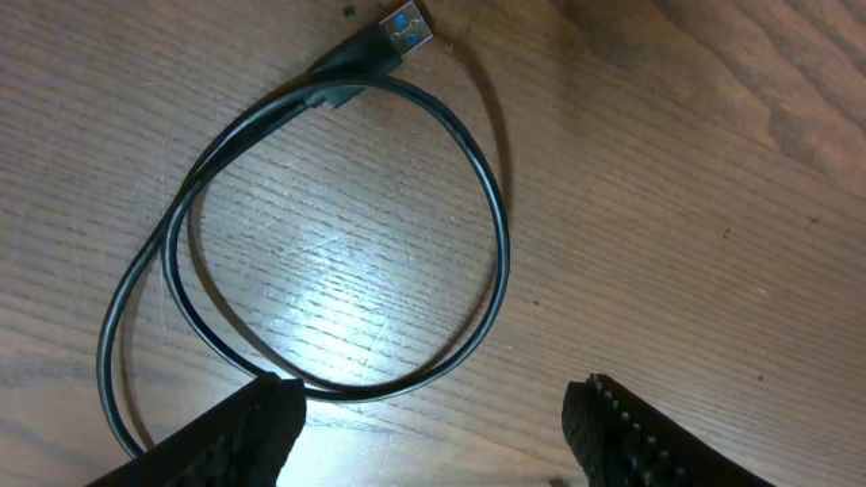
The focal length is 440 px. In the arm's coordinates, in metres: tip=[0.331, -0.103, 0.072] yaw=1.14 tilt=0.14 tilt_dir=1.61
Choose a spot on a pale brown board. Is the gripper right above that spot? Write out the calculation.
Pale brown board: pixel (663, 114)
Spot straight below the gripper: (407, 249)
Gap right in the image ~ 0.094 m
Gap up in the image ~ 0.052 m
Image right, in the arm's axes = (cos(yaw), sin(yaw)) = (cos(1.14), sin(1.14)) = (0.418, 0.909)
Image up, in the arm's axes = (-sin(yaw), cos(yaw)) = (-0.909, 0.418)
Move = gap right * image right + gap up * image up = 0.094 * (0.418, 0.909) + 0.052 * (-0.909, 0.418) = (-0.008, 0.107) m
Goal = tip + move = (0.331, -0.103) + (-0.008, 0.107) = (0.323, 0.004) m
Length of the move = sqrt((-0.008)**2 + 0.107**2) = 0.107 m
Lined up (within 0.02 m)? 0.107 >= 0.02, so no
